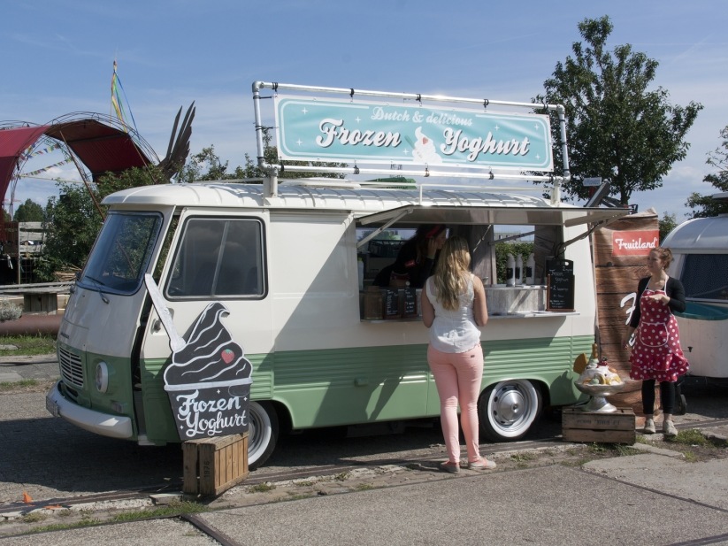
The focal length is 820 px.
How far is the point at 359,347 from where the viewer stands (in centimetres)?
686

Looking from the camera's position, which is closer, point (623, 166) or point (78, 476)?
point (78, 476)

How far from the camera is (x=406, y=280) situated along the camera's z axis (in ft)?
24.3

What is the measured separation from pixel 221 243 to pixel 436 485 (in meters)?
2.45

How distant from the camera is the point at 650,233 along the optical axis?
8.74 meters

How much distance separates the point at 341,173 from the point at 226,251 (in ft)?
4.45

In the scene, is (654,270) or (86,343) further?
(654,270)

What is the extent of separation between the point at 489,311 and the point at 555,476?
159 centimetres

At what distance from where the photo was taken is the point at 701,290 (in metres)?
10.4

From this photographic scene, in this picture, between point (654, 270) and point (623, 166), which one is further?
point (623, 166)

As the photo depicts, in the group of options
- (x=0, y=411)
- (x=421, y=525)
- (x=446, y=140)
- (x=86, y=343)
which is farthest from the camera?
(x=0, y=411)

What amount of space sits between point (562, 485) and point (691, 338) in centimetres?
442

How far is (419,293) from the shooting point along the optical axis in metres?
7.13

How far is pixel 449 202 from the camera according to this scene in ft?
23.9

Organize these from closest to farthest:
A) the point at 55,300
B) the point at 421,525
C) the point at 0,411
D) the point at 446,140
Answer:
the point at 421,525, the point at 446,140, the point at 0,411, the point at 55,300

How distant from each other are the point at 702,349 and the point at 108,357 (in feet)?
22.6

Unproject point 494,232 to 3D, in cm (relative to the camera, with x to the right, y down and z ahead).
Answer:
(124, -39, 783)

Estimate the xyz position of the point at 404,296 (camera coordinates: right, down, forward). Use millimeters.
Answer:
(343, 194, 6945)

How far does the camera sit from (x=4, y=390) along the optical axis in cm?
1002

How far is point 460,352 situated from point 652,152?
1229 cm

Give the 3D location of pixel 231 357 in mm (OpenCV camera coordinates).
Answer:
(-1002, 641, 6205)

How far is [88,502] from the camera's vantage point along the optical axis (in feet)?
18.6

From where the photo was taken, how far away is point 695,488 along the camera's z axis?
20.3 ft
